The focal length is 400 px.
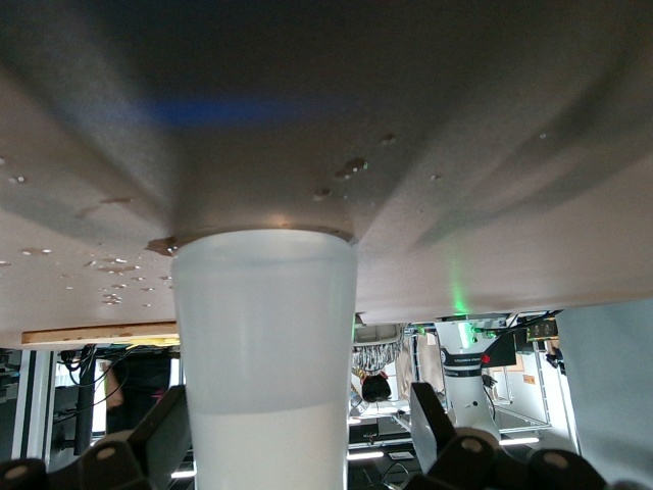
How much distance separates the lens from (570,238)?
0.179 m

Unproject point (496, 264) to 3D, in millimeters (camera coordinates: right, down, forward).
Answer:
(103, 11, 243)

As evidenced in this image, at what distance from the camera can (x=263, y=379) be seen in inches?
4.72

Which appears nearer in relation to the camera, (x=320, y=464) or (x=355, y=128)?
(x=355, y=128)

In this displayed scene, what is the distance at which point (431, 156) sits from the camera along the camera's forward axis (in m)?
0.084

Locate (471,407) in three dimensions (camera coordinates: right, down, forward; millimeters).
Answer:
(422, 476, 1158)

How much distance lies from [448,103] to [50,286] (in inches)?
8.70

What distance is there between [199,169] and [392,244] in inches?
3.97

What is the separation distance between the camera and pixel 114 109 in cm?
6.0

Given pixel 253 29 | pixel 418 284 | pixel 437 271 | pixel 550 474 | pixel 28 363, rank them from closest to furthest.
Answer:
pixel 253 29 < pixel 550 474 < pixel 437 271 < pixel 418 284 < pixel 28 363

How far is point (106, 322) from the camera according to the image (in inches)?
18.53

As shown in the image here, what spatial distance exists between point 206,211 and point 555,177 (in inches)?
3.67

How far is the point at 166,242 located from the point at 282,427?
0.073 metres

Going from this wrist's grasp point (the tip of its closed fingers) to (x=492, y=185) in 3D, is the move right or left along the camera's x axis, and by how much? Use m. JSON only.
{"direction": "right", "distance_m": 0.054}

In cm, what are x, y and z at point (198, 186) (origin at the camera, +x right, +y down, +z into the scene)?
(-3.0, -1.4, 9.1)

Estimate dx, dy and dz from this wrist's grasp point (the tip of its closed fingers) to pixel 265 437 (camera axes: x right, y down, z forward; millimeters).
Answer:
(-8, -2, -45)

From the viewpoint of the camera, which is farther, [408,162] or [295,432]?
[295,432]

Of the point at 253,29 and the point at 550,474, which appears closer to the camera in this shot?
the point at 253,29

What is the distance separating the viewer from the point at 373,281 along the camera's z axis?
0.912 ft

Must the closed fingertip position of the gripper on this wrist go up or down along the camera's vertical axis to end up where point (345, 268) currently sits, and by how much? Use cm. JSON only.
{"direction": "up", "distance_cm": 5.2}

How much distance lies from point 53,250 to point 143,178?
3.11 inches

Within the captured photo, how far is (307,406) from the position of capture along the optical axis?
0.403ft

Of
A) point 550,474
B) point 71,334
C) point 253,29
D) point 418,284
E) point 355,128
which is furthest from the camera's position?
point 71,334

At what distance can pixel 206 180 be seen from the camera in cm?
8.8

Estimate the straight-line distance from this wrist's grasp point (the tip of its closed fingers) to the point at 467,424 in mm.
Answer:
1152

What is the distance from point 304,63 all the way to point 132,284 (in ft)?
0.656

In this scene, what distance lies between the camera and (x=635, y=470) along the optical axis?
5.125ft
